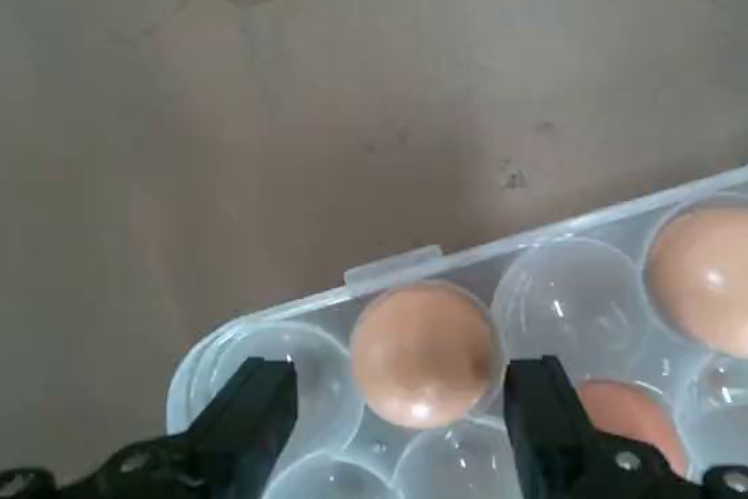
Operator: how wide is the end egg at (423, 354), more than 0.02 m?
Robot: Yes.
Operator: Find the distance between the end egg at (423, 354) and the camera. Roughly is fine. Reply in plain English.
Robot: Along the camera's viewing axis, the end egg at (423, 354) is 15 cm out.
